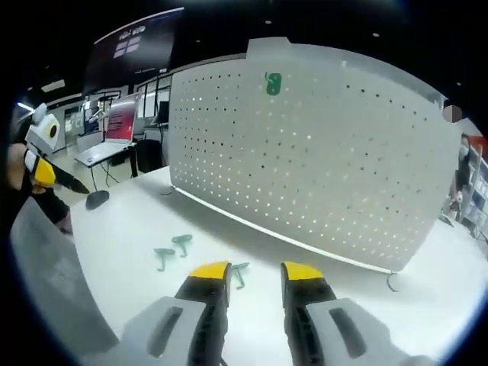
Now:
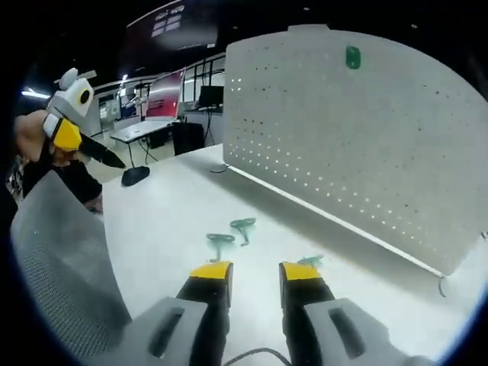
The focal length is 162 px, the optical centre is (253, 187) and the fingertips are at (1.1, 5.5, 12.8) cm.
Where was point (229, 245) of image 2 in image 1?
[171, 257]
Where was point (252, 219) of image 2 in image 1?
[189, 236]
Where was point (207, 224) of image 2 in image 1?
[155, 240]
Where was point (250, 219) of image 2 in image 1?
[188, 235]
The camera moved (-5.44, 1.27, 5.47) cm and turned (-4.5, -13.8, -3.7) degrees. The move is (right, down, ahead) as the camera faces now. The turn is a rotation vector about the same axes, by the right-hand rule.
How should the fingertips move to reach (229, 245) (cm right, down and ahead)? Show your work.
In image 1: (171, 257)
Lens distortion: too large to triangulate
Depth by eye ≈ 23.9 cm
Right of the camera ≈ -3.8 cm
Down from the camera ≈ 9.1 cm
Offset = (right, down, depth) - fingertips = (-3.8, 9.1, 23.9) - (1.1, 5.5, 12.8) = (-4.9, 3.6, 11.1) cm
Between the fingers? no
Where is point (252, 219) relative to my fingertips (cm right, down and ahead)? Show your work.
In image 1: (189, 236)
Lens distortion: too large to triangulate
Depth by eye ≈ 27.3 cm
Right of the camera ≈ -0.3 cm
Down from the camera ≈ 5.6 cm
Offset = (right, down, depth) - fingertips = (-0.3, 5.6, 27.3) - (1.1, 5.5, 12.8) = (-1.4, 0.1, 14.5) cm
Between the fingers? no
